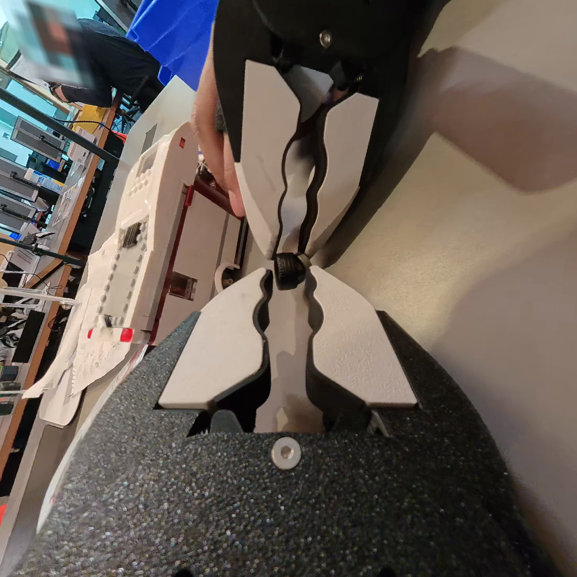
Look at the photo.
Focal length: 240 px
Question: What is the Euclidean distance between the pale table @ 437,281 and the small black tyre @ 287,270, in centimeters? Round it. Spell it out.
Answer: eight centimetres

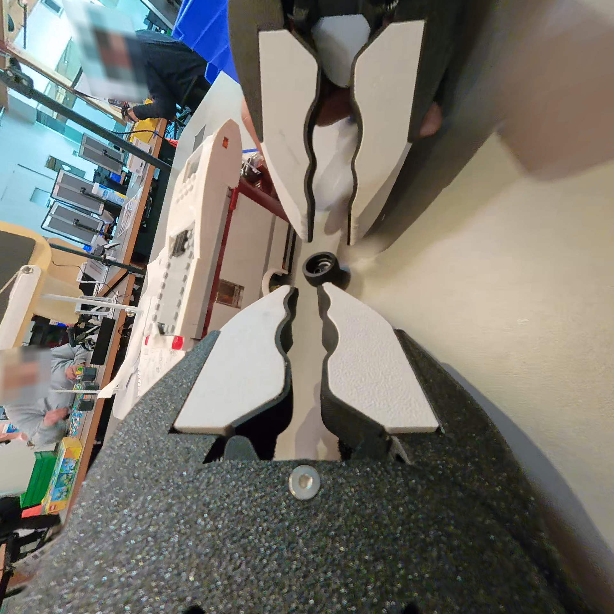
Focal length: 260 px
Question: What is the Euclidean distance between the black wheel @ 320,268 and the spot at 202,158, in centimeters? Round it. Spell it out.
Answer: eleven centimetres

